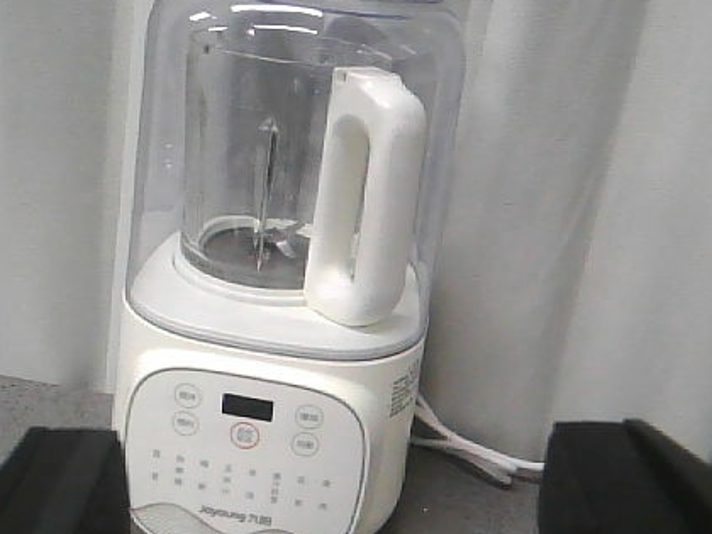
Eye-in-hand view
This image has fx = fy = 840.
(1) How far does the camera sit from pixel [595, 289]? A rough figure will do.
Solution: About 66 cm.
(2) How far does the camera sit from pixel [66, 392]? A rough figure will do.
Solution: About 71 cm.
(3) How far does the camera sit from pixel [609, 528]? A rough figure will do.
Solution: About 9 cm.
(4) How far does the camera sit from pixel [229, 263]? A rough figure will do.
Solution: About 55 cm.
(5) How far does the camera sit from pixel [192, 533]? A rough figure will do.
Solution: About 52 cm.
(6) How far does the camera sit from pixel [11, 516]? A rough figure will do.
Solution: About 9 cm.
